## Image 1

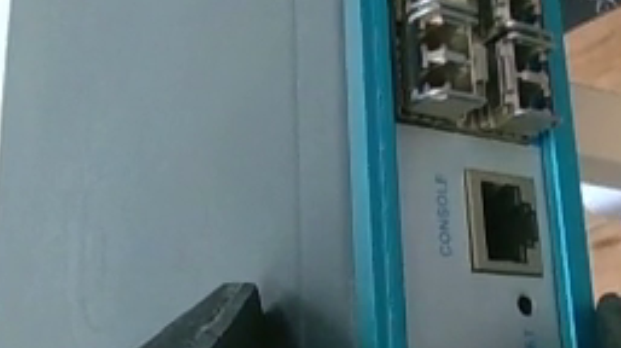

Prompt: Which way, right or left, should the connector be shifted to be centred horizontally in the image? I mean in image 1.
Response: Left.

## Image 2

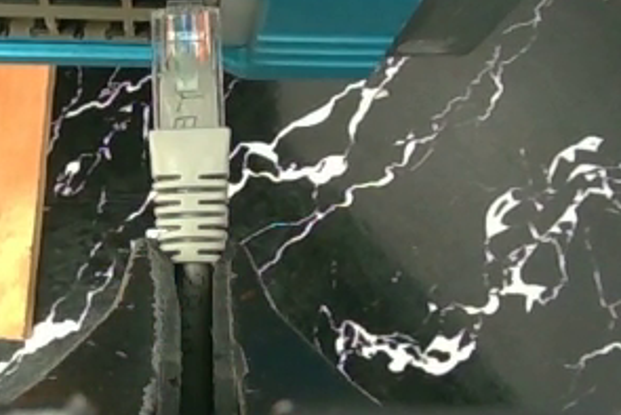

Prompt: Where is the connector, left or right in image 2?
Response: Left.

